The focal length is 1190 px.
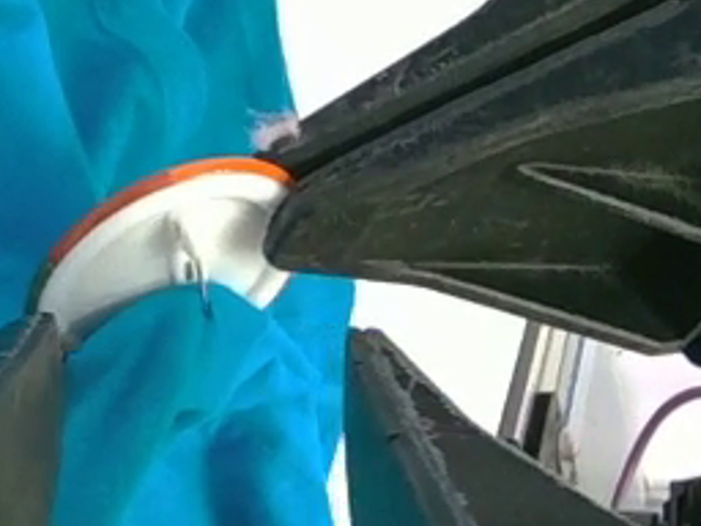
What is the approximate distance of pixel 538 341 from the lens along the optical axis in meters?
0.662

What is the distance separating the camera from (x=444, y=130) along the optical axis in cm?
16.5

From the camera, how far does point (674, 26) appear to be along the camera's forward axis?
0.166m

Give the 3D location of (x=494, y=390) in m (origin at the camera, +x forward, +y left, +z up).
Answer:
(0.586, -0.068, -0.061)

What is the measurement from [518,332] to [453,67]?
1.556 ft

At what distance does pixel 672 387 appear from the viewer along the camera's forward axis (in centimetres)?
87.1

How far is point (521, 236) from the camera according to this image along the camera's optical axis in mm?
186

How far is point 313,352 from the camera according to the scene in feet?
1.177

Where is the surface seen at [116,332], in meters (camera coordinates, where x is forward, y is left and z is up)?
(0.172, 0.035, -0.010)

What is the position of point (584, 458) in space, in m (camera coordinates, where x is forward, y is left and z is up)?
(0.743, -0.140, -0.118)

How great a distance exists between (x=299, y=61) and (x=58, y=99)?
149 millimetres

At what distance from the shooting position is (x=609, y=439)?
0.794m

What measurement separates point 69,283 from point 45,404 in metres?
0.033

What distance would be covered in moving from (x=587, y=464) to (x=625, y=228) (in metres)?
0.579

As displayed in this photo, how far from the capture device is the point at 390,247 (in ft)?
0.572

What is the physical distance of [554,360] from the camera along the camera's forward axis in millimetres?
691
